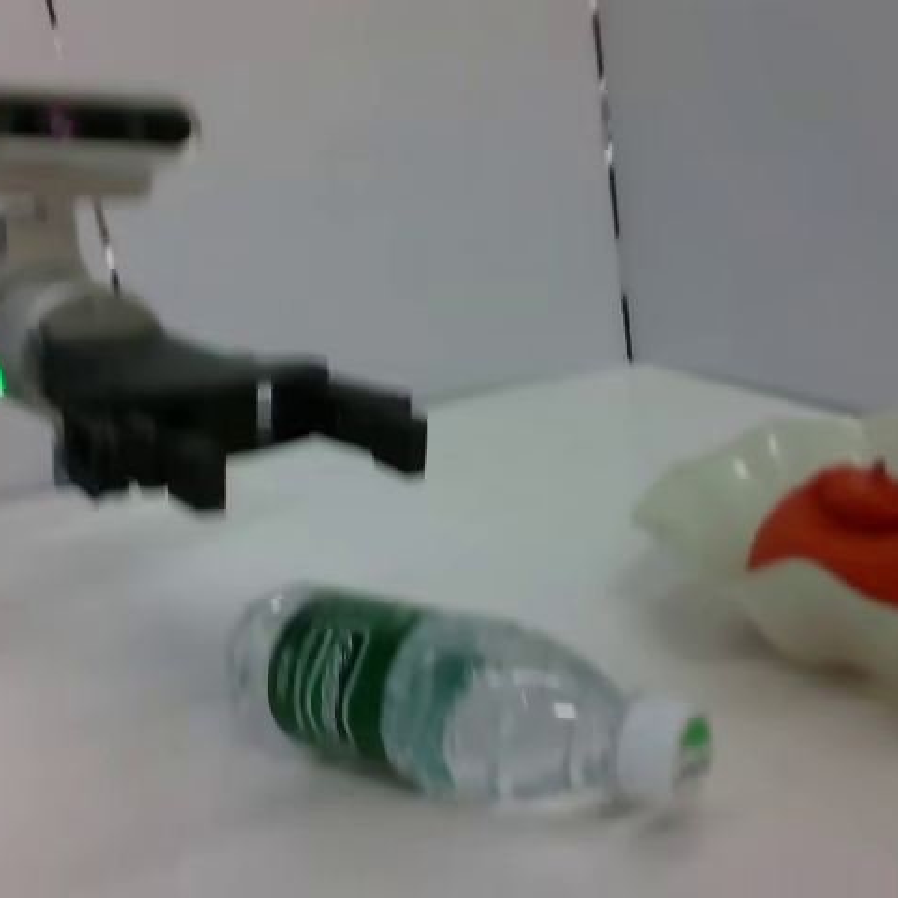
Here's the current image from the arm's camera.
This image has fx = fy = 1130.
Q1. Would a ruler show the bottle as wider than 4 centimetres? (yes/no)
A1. Yes

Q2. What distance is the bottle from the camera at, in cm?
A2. Approx. 35.9 centimetres

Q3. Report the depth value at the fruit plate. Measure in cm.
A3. Approx. 50.8 centimetres

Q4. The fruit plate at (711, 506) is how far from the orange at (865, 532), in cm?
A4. Approx. 8.7 centimetres

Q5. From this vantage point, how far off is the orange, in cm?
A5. Approx. 43.0 centimetres

